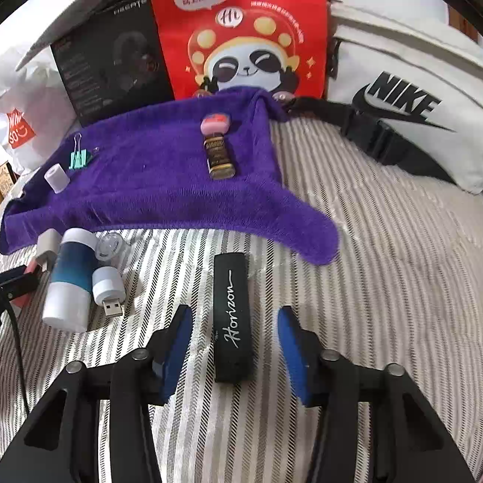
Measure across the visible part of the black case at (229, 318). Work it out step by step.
Real span ≈ 2.1 cm
Edge pixels: (213, 319), (250, 317)
Apparent span = √((250 − 213)² + (319 − 317)²) = 37 px
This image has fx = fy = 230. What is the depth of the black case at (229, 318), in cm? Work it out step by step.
Distance from the camera = focal length × real span ÷ apparent span = 230 × 2.1 ÷ 37 = 13.1 cm
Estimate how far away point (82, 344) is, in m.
0.130
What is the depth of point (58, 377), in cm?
5.4
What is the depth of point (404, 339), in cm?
10.8
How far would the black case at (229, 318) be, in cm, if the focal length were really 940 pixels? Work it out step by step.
Distance from the camera = focal length × real span ÷ apparent span = 940 × 2.1 ÷ 37 = 53.4 cm
